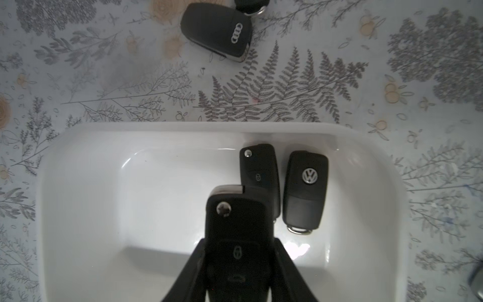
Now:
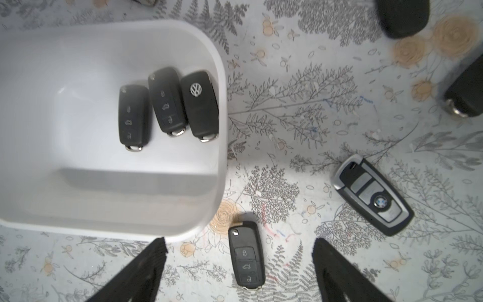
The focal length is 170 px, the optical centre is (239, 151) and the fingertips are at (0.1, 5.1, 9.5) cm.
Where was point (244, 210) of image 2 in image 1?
out of view
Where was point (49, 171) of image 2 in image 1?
[114, 254]
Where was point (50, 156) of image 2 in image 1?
[114, 236]
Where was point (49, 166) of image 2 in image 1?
[113, 248]
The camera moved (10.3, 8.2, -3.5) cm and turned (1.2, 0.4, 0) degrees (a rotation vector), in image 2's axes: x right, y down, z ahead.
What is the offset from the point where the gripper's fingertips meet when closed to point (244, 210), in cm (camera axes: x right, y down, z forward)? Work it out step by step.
Same point in image 1: out of view, so can't triangulate
Depth ≈ 19.4 cm
Right of the camera ≈ 0.6 cm
Down from the camera ≈ 6.3 cm
Offset = (right, down, depth) - fingertips = (0.6, 6.3, 19.4) - (0.1, 5.1, 9.5) = (0.5, 1.2, 9.9) cm
Between the fingers? no
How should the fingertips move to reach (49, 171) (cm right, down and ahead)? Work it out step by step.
Same point in image 1: (114, 254)
Lens distortion: small
With the camera's turn undone = (114, 254) rotated by (-1.2, -0.4, 0) degrees = (111, 259)
Disparity in y = 259 - 171 = 88 px
Pixels from centre = 259 - 151 = 108 px
Depth = (focal length * move down - pixels from centre * move ahead) / disparity = (170 * 8.2 - 108 * (-3.5)) / 88 = (1394 - (-378)) / 88 = 1772 / 88 = 20.1 cm
Right of the camera ≈ -22.5 cm
Down from the camera ≈ 2.2 cm
Offset = (right, down, depth) - fingertips = (-22.5, 2.2, 20.1) - (0.1, 5.1, 9.5) = (-22.6, -2.9, 10.6) cm
Between the fingers? no
